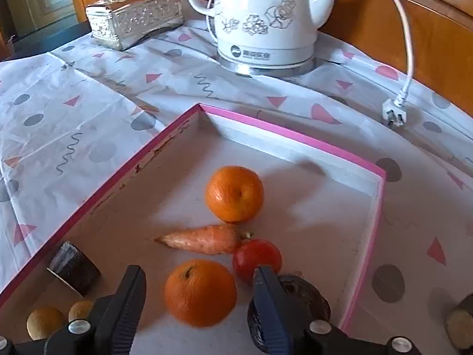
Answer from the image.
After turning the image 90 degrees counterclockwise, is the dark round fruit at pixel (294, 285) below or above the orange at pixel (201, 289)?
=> above
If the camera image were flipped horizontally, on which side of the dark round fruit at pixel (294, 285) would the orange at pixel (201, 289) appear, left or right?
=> right
